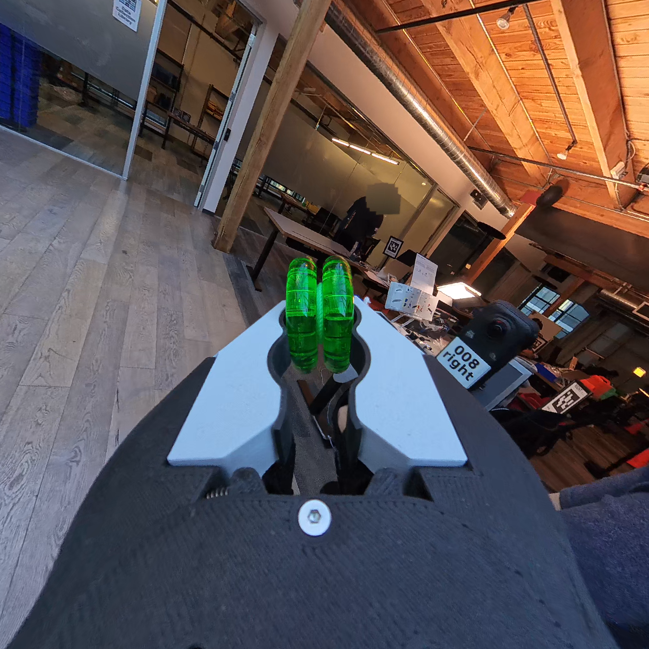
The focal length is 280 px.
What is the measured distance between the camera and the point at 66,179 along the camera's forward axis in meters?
2.81

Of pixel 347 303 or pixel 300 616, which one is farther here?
pixel 347 303

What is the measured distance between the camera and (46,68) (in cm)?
361.3

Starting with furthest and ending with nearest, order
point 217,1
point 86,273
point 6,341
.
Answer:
point 217,1, point 86,273, point 6,341

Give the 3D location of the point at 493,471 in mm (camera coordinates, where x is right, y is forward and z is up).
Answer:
(37, 61, -32)

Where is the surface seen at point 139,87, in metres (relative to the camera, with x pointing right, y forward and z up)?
(-2.146, 3.194, 2.744)

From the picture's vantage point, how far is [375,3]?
11.579 ft

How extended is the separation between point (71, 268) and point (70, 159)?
8.332 feet

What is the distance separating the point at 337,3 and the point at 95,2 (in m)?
2.40

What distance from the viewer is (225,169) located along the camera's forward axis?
401.2 centimetres

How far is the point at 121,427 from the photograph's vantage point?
1.21 metres

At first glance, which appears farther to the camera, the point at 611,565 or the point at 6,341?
the point at 6,341

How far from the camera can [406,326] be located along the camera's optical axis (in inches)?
91.27

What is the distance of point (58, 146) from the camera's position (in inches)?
132.48

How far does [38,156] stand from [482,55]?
198.03 inches

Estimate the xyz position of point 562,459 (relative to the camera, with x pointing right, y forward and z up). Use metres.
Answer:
(3.288, 3.821, -1.858)

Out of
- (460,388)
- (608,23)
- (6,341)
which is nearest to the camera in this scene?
(460,388)

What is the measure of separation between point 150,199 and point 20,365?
10.253 ft

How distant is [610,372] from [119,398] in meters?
6.80

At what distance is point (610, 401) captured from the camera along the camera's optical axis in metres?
4.16

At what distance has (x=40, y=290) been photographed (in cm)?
156.3

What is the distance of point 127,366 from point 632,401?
22.848 feet

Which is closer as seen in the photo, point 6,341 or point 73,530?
point 73,530
